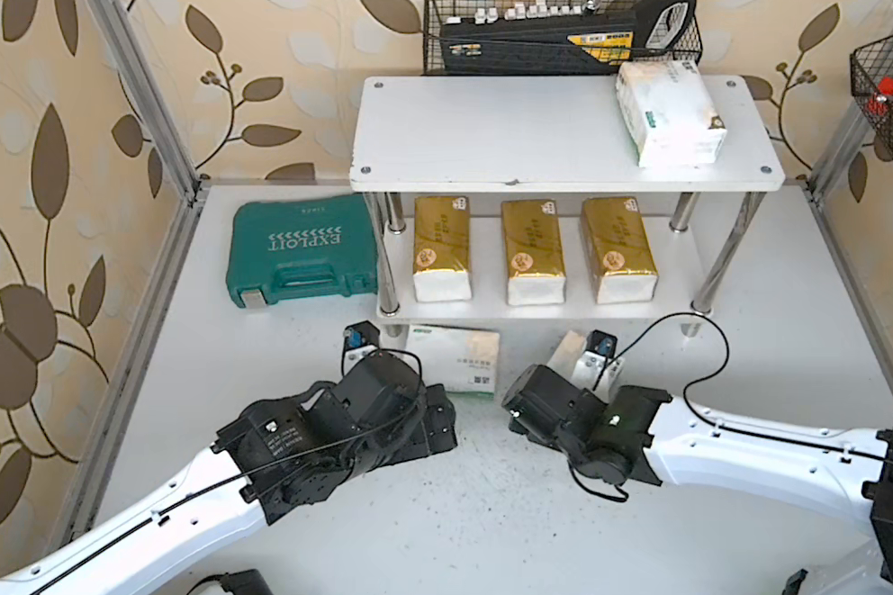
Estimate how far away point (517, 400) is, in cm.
66.3
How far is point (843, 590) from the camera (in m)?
0.567
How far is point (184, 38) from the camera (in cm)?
103.5
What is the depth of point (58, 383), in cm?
88.8
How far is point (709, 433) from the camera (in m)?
0.547
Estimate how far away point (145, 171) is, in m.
1.148
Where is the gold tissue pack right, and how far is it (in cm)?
(623, 265), 93.3 cm
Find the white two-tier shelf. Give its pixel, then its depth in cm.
(492, 141), 79.6 cm
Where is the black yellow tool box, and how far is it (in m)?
(587, 34), 0.827 m
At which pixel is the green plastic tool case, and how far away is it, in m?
(306, 247), 1.070 m
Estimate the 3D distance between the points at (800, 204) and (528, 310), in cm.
59.1
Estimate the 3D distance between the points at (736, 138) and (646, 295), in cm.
27.4
